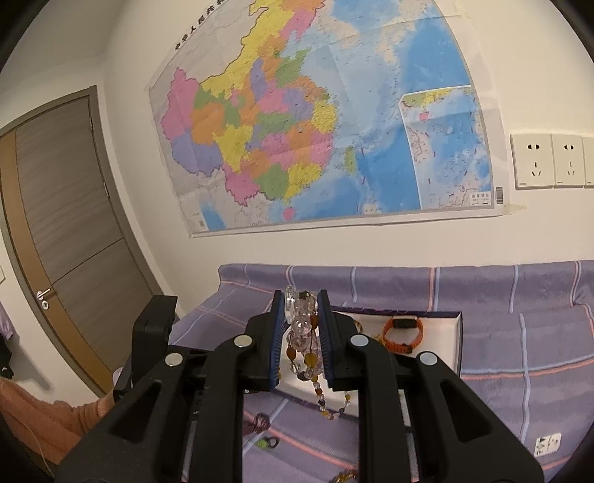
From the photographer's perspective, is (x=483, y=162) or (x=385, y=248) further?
(x=385, y=248)

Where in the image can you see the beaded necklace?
[303, 327]

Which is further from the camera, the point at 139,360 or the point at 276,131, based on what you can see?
the point at 276,131

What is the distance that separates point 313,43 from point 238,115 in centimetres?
23.4

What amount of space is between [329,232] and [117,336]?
61.32 inches

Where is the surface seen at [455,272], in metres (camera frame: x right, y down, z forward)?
(0.280, 0.060, 0.337)

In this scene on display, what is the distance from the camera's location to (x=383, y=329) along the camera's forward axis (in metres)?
0.322

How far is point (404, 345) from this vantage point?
275mm

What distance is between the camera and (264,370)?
65 millimetres

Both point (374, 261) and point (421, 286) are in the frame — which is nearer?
point (421, 286)

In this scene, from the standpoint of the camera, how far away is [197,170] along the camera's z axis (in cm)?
62.5

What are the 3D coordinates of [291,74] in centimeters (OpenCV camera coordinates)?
(-1.5, -30.8, 34.5)

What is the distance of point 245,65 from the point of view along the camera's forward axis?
378 millimetres

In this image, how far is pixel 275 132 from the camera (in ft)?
1.389

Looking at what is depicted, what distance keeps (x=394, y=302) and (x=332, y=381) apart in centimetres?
40.2

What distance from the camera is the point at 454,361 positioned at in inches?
8.93

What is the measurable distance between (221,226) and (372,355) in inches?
26.57

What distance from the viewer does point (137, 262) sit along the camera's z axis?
1.241m
